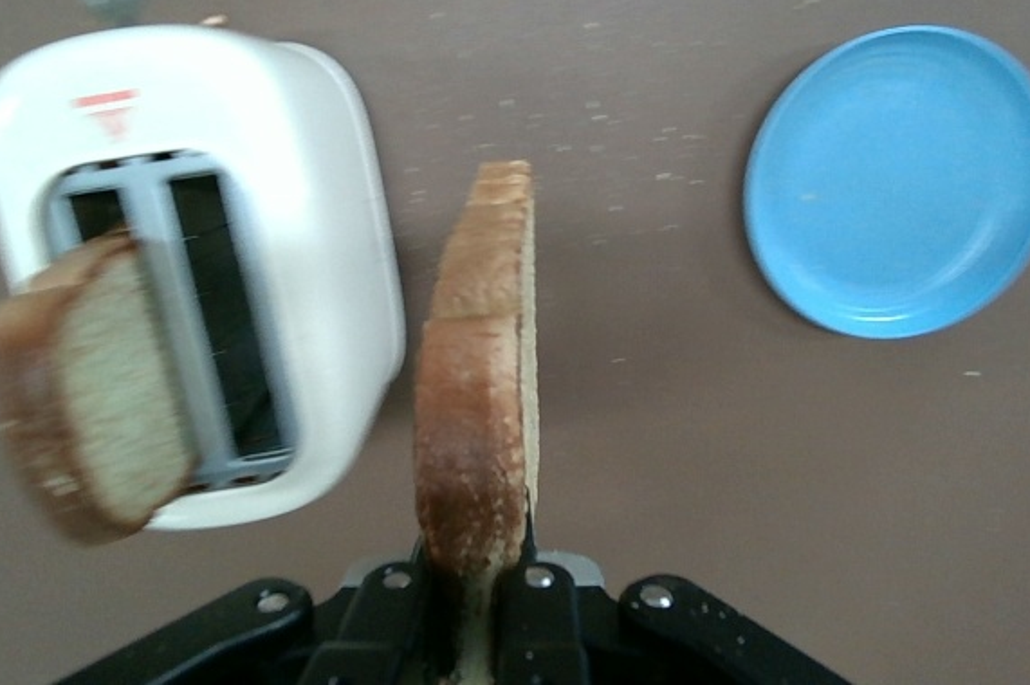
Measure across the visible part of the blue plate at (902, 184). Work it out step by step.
Physical size ≈ 19.7 cm
Edge pixels: (902, 27), (902, 336)
Apparent size = 336 - 27 = 309 px
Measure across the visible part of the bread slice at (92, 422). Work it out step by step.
Physical size ≈ 9.9 cm
Edge pixels: (48, 270), (125, 534)
Apparent size = sqrt((125 - 48)^2 + (534 - 270)^2) = 275 px
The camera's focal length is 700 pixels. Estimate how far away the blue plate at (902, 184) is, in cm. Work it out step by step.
Depth = focal length * physical size / apparent size = 700 * 19.7 / 309 = 44.6 cm
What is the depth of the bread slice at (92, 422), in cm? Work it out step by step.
Depth = focal length * physical size / apparent size = 700 * 9.9 / 275 = 25.2 cm
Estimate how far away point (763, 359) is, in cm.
48.4
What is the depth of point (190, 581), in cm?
49.7
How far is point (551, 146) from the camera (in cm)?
44.5
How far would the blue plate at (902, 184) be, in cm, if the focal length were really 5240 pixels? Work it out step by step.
Depth = focal length * physical size / apparent size = 5240 * 19.7 / 309 = 334.1 cm
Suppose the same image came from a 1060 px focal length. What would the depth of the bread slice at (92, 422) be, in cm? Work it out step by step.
Depth = focal length * physical size / apparent size = 1060 * 9.9 / 275 = 38.2 cm
